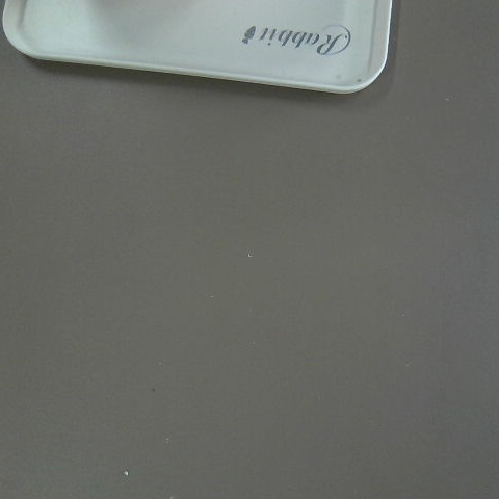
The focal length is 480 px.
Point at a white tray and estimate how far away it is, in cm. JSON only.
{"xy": [201, 43], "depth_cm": 39.1}
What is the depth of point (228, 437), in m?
0.353
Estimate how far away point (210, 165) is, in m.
0.381
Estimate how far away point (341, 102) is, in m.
0.391
